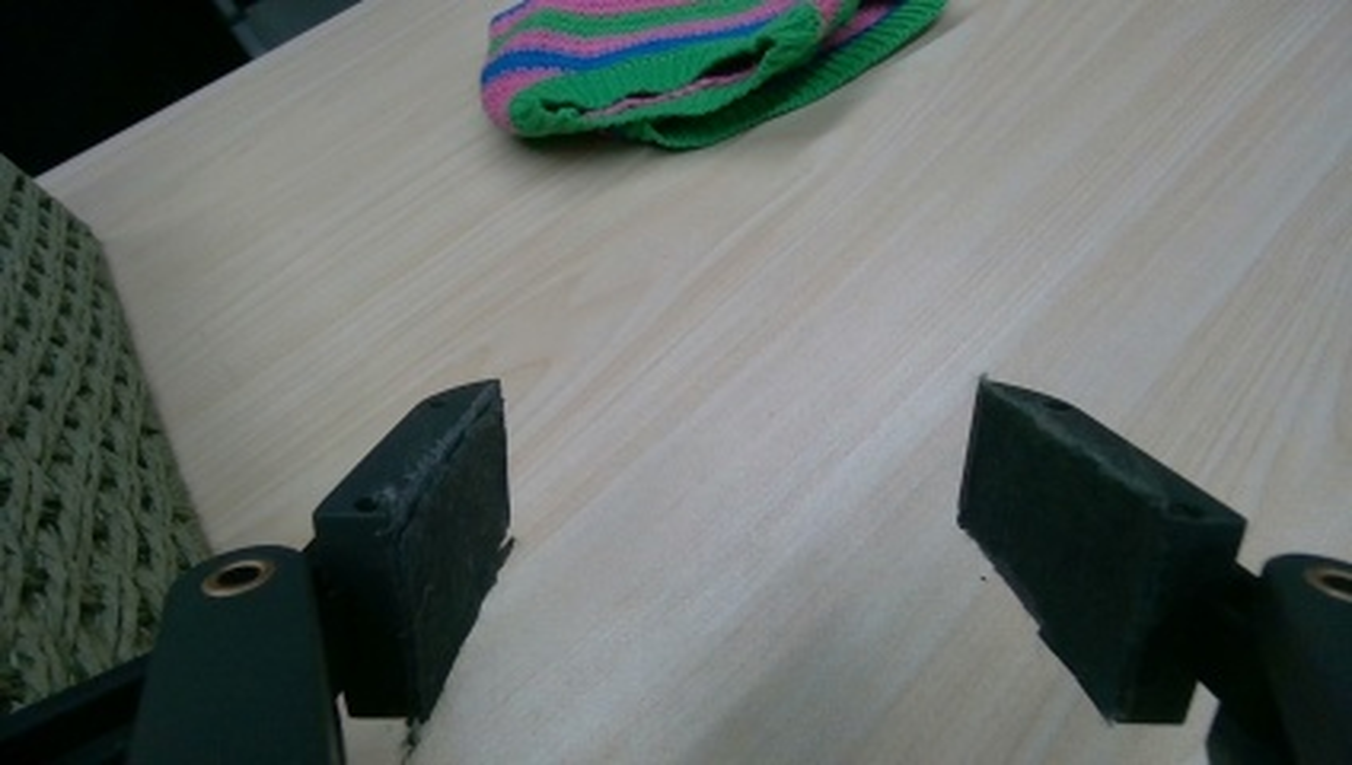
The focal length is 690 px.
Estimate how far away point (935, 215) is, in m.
0.213
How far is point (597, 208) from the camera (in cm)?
25.3
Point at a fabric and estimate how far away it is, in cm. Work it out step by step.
Location: (668, 71)
Edge pixels: (483, 74), (859, 74)
Size in the image = 859 - 483 = 376 px
Actual size ~ 15.3 cm
Distance = focal length * actual size / size in the image = 690 * 15.3 / 376 = 28.1 cm
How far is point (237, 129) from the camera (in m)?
0.370
